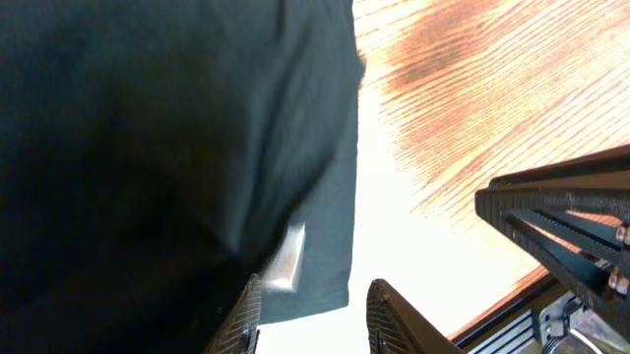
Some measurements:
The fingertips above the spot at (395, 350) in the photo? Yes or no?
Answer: Yes.
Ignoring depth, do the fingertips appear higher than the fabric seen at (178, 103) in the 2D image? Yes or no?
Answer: No.
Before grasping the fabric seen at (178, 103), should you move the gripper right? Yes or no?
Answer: No.
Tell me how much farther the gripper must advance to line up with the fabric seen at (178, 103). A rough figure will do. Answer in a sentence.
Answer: Looking down the gripper's axis, the fingertips are behind the fabric seen at (178, 103) by 10 cm.
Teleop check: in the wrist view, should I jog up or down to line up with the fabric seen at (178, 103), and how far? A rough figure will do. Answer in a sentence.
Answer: Looking through the wrist camera, the vertical separation between the gripper's forward line and the fabric seen at (178, 103) is 3 cm up.
